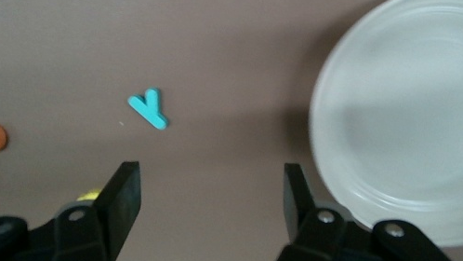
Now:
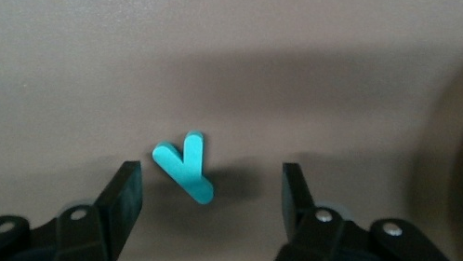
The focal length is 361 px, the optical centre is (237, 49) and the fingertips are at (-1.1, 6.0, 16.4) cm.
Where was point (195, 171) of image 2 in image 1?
[153, 110]
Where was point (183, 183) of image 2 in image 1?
[147, 117]
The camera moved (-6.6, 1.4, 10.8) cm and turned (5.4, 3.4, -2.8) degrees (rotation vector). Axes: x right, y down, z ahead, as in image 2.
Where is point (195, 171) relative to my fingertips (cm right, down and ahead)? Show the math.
Same point in image 1: (153, 110)
Lens distortion: small
Without the rotation = (153, 110) rotated by (-5.4, -3.4, 2.8) degrees = (124, 142)
Shift in x = 124 − 195 = -71 px
Pixels from centre = 124 − 237 = -113 px
Depth = (focal length × move right − pixels from centre × move ahead) ÷ shift = (361 × (-6.6) − (-113) × 10.8) ÷ (-71) = (-2382.6 − (-1220.4)) ÷ (-71) = -1162.2 ÷ (-71) = 16.4 cm
Right of the camera = (x − centre x) × depth ÷ focal length = (195 − 237) × 16.4 ÷ 361 = -1.9 cm
Down from the camera = (y − centre y) × depth ÷ focal length = (171 − 49) × 16.4 ÷ 361 = 5.5 cm
Offset = (right, down, depth) − fingertips = (-1.9, 5.5, 16.4) − (-1.1, 6.0, 16.4) = (-0.8, -0.5, 0.0) cm
Is that point where the fingertips would close? yes
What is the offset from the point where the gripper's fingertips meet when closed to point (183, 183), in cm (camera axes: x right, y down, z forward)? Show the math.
Same point in image 1: (147, 117)
Lens distortion: small
Without the rotation = (147, 117) rotated by (-5.4, -3.4, 2.8) degrees = (117, 149)
Shift in x = 117 − 183 = -66 px
Pixels from centre = 117 − 237 = -120 px
Depth = (focal length × move right − pixels from centre × move ahead) ÷ shift = (361 × (-6.6) − (-120) × 10.8) ÷ (-66) = (-2382.6 − (-1296)) ÷ (-66) = -1086.6 ÷ (-66) = 16.5 cm
Right of the camera = (x − centre x) × depth ÷ focal length = (183 − 237) × 16.5 ÷ 361 = -2.5 cm
Down from the camera = (y − centre y) × depth ÷ focal length = (183 − 49) × 16.5 ÷ 361 = 6.1 cm
Offset = (right, down, depth) − fingertips = (-2.5, 6.1, 16.5) − (-1.1, 6.0, 16.4) = (-1.4, 0.1, 0.1) cm
Is that point where the fingertips would close? yes
